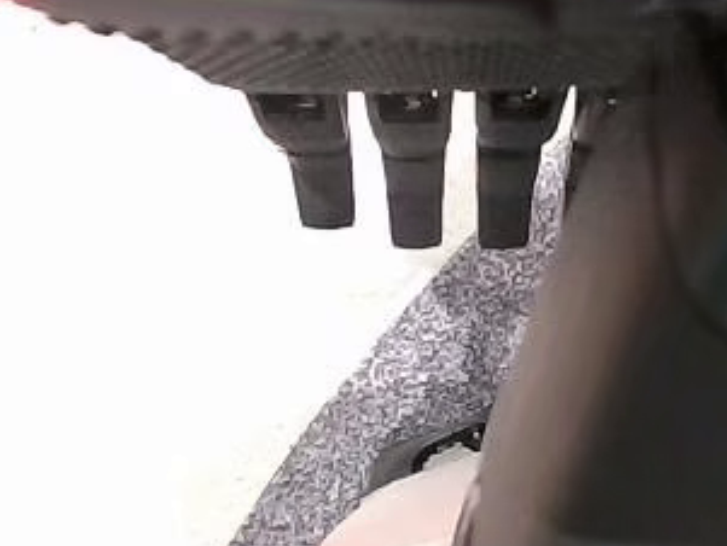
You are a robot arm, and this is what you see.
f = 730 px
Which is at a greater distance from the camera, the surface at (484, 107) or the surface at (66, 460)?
The surface at (66, 460)
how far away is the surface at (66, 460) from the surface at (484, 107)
Approximately 0.494 m
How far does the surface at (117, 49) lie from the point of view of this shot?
Approximately 0.597 m
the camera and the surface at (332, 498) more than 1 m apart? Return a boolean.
False
